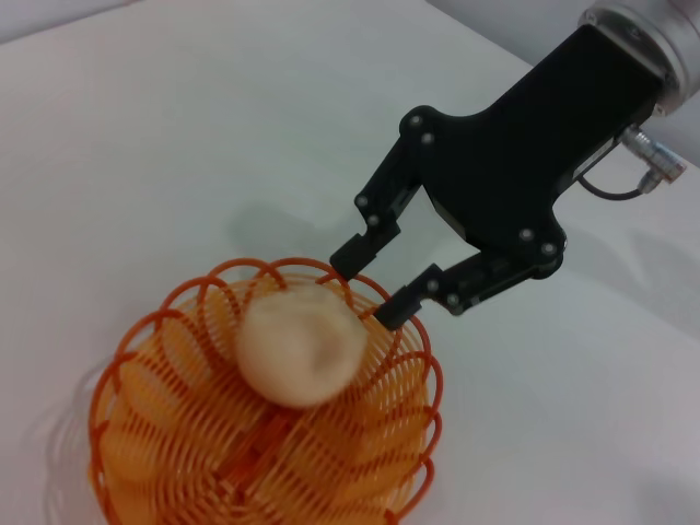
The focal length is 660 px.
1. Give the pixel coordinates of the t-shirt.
not in frame
2. How much extra distance from the camera does the spot at pixel x=678, y=350 have compared with the spot at pixel x=652, y=482? In centimetres, please. Roughly is fine. Digits only.
11
3. Point to the basket, then give the depth in centimetres.
x=264, y=439, 29 cm
4. What distance is the spot at pixel x=488, y=162 from the camera at? In centimetres, please. Roughly is fine. Digits only.
25
